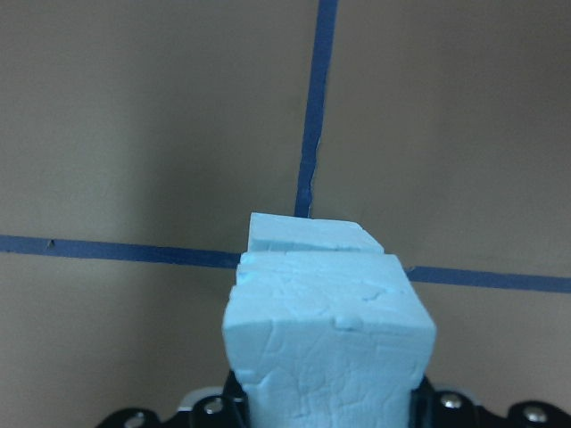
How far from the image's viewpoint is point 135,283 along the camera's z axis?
241 mm

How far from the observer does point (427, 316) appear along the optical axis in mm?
122

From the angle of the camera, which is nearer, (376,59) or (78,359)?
(376,59)

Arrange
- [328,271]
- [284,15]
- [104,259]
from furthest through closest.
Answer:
1. [104,259]
2. [284,15]
3. [328,271]

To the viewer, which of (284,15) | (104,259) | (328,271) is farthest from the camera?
(104,259)

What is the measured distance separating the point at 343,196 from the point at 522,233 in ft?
0.36

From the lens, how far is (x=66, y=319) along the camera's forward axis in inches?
9.55

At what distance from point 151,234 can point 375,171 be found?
132 mm

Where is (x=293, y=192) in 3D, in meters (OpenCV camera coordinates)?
(0.003, -0.013, 0.235)

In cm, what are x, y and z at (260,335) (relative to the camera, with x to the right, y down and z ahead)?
(-0.8, 3.4, 11.8)

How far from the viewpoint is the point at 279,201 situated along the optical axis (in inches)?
9.28

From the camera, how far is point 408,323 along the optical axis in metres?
0.12

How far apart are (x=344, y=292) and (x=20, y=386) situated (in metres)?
0.23

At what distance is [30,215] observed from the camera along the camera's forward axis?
23.0 cm

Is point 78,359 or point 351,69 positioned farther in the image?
point 78,359

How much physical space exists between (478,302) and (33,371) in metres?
0.27

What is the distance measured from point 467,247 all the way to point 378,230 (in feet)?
0.18

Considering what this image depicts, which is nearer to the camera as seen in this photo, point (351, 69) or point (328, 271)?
point (328, 271)

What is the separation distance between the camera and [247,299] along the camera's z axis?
0.417 ft

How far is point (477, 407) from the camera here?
11.1 centimetres

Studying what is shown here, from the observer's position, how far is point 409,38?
0.22m

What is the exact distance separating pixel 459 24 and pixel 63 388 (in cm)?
31.0

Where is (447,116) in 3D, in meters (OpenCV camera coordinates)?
(0.089, -0.056, 0.231)
